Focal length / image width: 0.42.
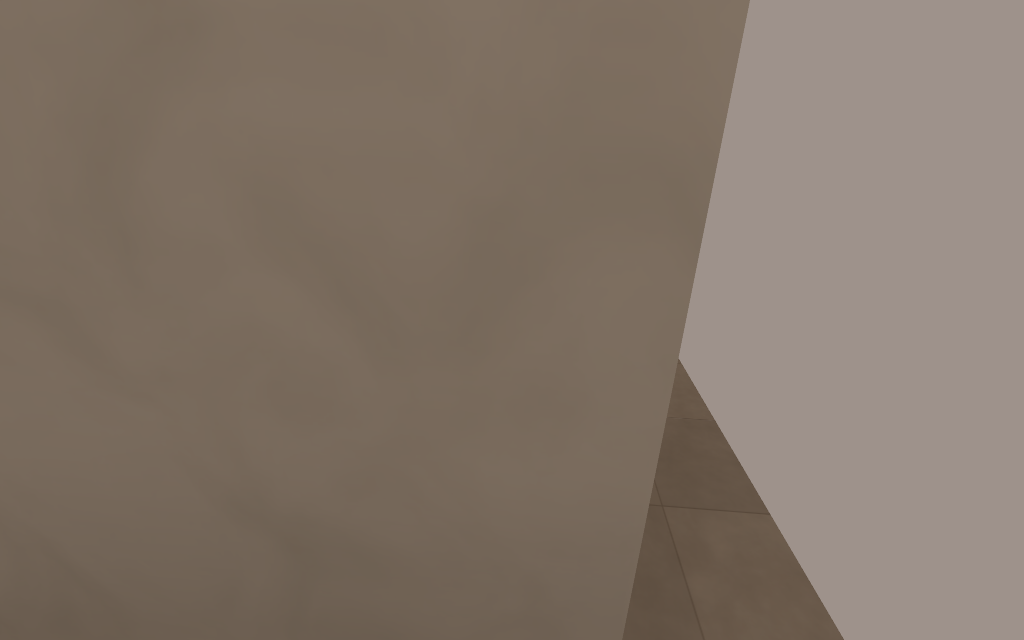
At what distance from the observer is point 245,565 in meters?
0.962

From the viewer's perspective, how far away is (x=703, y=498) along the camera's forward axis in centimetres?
175.6

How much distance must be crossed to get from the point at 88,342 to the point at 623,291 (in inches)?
35.48

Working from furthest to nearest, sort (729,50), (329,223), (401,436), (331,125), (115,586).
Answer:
(115,586) → (401,436) → (329,223) → (331,125) → (729,50)

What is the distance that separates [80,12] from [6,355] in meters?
0.608

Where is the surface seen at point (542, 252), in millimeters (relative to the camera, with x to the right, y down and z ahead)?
(44, -98, 655)

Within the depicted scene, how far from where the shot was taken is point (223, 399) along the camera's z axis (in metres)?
0.797

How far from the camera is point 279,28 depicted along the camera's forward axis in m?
0.568

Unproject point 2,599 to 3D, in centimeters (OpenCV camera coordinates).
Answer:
(-121.1, 66.4, 106.8)

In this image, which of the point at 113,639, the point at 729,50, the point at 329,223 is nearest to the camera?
the point at 729,50

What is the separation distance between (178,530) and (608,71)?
3.829 ft

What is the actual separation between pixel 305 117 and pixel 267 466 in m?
0.629

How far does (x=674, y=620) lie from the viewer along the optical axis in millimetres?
1309

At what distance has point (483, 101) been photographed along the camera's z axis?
584 mm

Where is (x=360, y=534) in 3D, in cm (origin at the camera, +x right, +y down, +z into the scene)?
(-30.4, 43.1, 90.2)

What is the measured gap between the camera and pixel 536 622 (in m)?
0.968

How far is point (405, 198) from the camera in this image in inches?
25.14

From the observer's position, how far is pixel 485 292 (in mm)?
685

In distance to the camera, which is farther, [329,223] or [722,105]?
[329,223]

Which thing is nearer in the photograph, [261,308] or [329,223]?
[329,223]

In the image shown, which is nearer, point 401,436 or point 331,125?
point 331,125

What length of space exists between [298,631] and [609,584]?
0.725 metres

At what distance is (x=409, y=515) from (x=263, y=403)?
343 mm
